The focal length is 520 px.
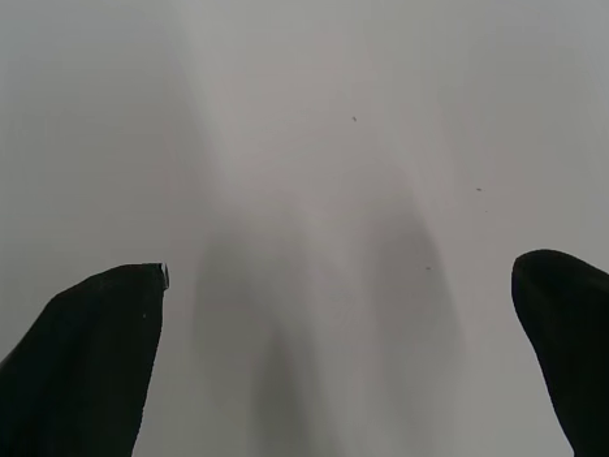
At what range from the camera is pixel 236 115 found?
159mm

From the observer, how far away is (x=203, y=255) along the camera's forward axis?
0.138 meters

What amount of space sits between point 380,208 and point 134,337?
0.289 feet

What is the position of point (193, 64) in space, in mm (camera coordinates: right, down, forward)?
(-35, -52, 166)

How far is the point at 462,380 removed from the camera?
0.131 metres

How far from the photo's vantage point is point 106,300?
3.04 inches

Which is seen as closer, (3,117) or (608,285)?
(608,285)

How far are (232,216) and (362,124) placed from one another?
0.053 m

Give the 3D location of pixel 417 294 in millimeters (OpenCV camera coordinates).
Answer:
(31, 18, 141)

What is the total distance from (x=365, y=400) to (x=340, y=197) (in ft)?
0.191

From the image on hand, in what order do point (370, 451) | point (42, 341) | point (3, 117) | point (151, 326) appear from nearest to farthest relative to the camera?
1. point (42, 341)
2. point (151, 326)
3. point (370, 451)
4. point (3, 117)

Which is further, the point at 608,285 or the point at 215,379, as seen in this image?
the point at 215,379

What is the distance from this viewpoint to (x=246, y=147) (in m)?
0.155

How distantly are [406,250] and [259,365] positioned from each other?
0.053 meters

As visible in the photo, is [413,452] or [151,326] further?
[413,452]

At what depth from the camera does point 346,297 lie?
13.9cm

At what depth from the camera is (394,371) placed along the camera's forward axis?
0.430 feet

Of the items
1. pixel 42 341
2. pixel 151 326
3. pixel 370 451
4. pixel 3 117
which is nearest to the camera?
pixel 42 341

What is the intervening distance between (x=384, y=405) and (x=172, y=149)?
92 mm

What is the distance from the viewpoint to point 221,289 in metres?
0.134

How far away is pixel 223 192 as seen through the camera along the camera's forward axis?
0.147m

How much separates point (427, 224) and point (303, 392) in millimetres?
61

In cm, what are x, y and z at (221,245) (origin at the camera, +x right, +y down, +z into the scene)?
(-2.2, 0.5, 14.0)
